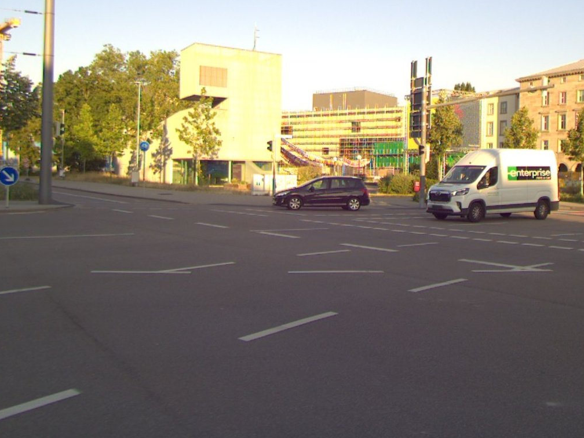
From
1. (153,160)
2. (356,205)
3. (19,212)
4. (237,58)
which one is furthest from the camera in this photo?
(153,160)

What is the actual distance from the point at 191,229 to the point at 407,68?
67.4ft

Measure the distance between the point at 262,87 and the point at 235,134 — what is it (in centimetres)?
557

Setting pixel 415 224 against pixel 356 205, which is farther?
pixel 356 205

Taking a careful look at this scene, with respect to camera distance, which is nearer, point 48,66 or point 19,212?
point 19,212

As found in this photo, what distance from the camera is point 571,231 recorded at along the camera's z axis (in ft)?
54.3

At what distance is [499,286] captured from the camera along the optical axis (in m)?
7.89

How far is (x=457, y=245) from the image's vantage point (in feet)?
42.0

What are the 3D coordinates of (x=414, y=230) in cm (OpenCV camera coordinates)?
(345, 32, 1593)

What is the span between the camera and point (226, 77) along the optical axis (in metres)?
56.8

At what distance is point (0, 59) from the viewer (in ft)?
87.5

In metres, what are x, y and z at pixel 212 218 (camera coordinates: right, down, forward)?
(-2.54, -0.05, 18.58)

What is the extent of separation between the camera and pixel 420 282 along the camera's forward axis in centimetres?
811

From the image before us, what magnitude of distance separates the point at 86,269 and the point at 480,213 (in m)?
15.6

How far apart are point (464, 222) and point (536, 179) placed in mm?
4670

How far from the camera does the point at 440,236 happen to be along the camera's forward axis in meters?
14.8

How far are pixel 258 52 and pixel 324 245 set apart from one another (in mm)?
48977

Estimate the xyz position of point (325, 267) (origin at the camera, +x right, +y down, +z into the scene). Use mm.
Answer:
(538, 735, 9210)

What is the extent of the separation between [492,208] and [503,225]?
9.14 ft

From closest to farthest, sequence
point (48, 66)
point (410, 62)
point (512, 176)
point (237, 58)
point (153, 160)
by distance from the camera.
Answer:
1. point (512, 176)
2. point (48, 66)
3. point (410, 62)
4. point (237, 58)
5. point (153, 160)

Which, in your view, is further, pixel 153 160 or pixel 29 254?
pixel 153 160

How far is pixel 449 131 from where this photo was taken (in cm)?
3447

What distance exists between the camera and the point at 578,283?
324 inches
